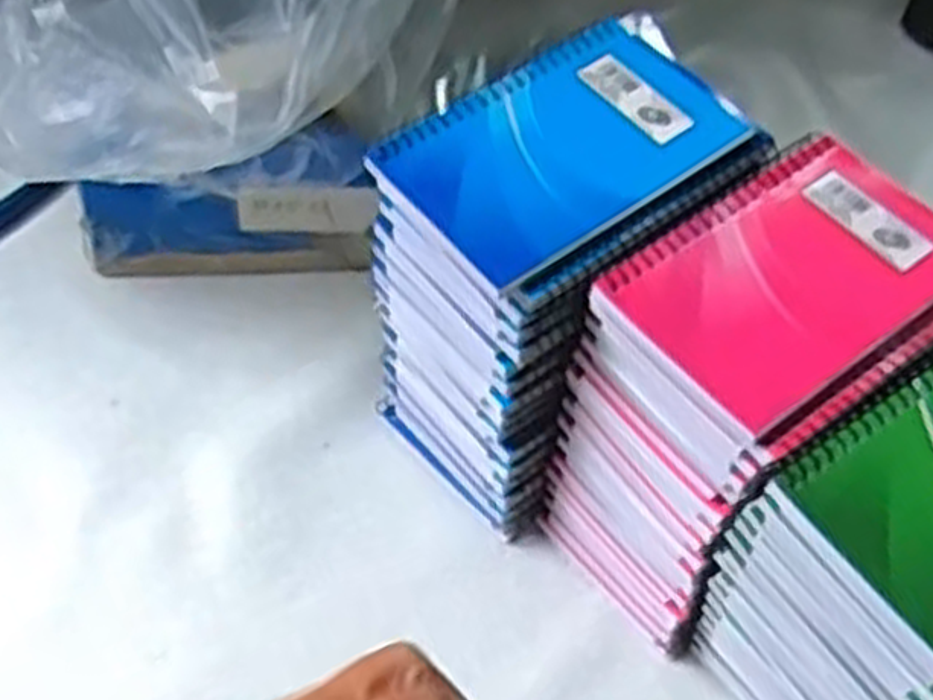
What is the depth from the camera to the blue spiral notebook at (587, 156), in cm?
45.3
